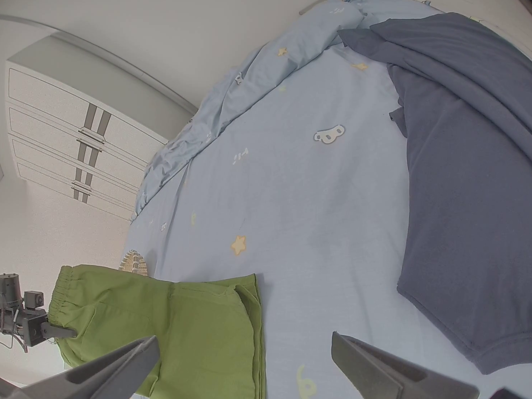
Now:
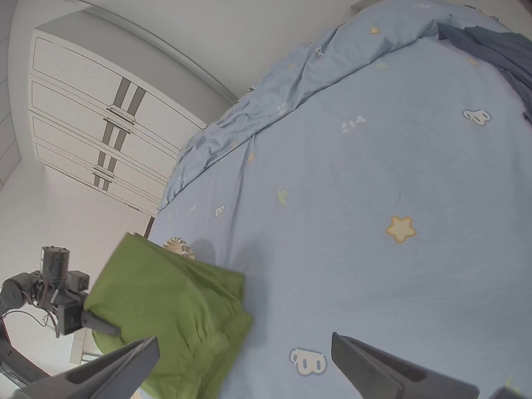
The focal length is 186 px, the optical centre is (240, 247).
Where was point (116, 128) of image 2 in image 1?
[88, 147]
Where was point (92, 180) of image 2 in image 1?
[72, 194]
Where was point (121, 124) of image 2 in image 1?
[93, 144]
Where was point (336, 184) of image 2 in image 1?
[218, 210]
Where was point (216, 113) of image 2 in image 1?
[176, 130]
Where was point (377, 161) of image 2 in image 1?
[241, 191]
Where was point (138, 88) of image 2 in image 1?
[104, 112]
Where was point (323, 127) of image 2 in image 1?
[225, 158]
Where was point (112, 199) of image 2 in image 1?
[91, 209]
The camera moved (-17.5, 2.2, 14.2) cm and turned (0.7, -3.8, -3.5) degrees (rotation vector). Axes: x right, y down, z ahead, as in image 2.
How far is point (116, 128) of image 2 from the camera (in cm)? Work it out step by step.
In image 1: (88, 147)
Lens distortion: too large to triangulate
Estimated depth ≈ 113.6 cm
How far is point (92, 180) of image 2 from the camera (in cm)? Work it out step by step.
In image 1: (72, 194)
Lens distortion: too large to triangulate
Estimated depth ≈ 174.5 cm
